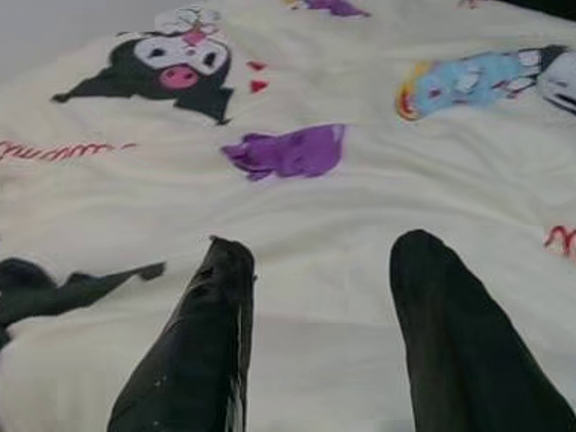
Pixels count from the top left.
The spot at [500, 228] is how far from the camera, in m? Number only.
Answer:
0.414
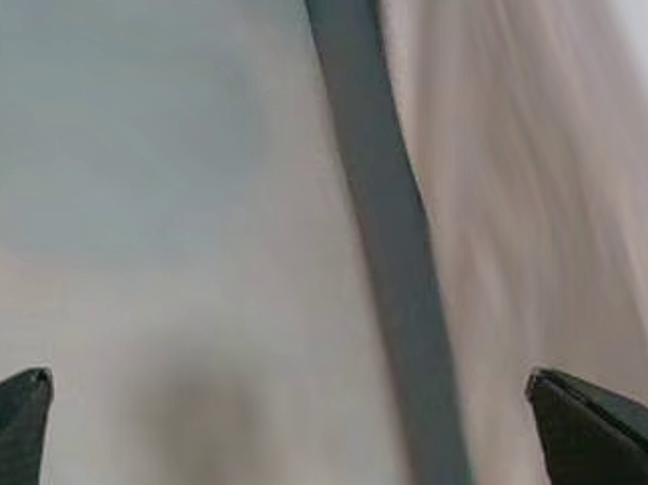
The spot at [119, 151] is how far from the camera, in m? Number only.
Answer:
0.817
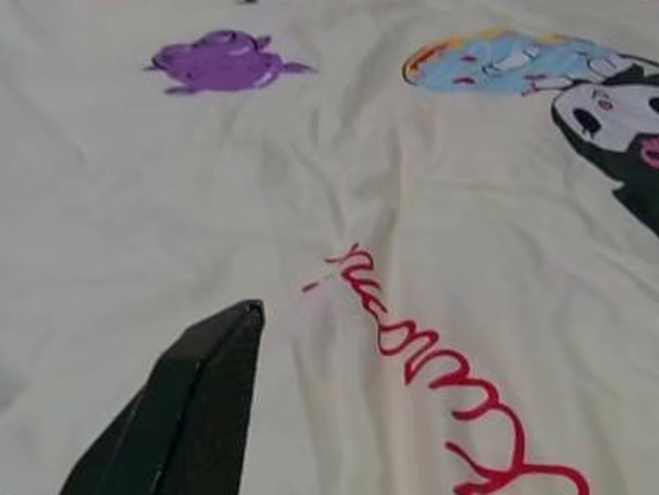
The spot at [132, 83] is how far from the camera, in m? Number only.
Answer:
0.437
